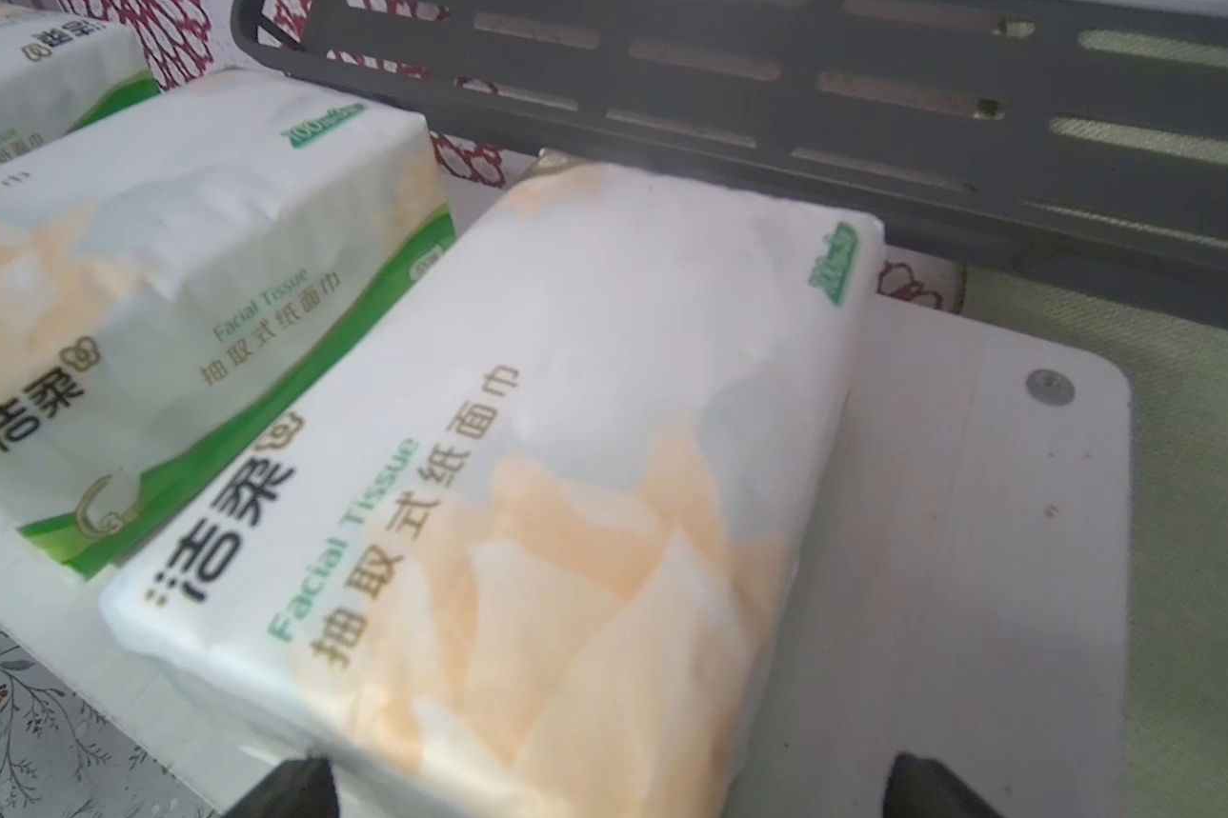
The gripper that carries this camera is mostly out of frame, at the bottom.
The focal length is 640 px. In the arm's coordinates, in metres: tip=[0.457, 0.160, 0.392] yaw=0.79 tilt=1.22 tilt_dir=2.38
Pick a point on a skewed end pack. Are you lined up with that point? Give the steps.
Skewed end pack: pixel (543, 520)
Where the gripper would land if lowered vertically: (611, 800)
Offset right in the image ≈ -0.008 m
Offset up in the image ≈ 0.023 m
Image right, in the arm's axes = (cos(yaw), sin(yaw)) = (cos(0.79), sin(0.79)) = (0.704, 0.710)
Image up, in the arm's axes = (-sin(yaw), cos(yaw)) = (-0.710, 0.704)
Move = offset right · image right + offset up · image up = -0.008 · (0.704, 0.710) + 0.023 · (-0.710, 0.704) = (-0.022, 0.011) m
Target = tip + move = (0.457, 0.160) + (-0.022, 0.011) = (0.435, 0.171) m
Length of the move = √((-0.022)² + 0.011²) = 0.025 m
Lined up (within 0.02 m)? 0.025 ≥ 0.02, so no
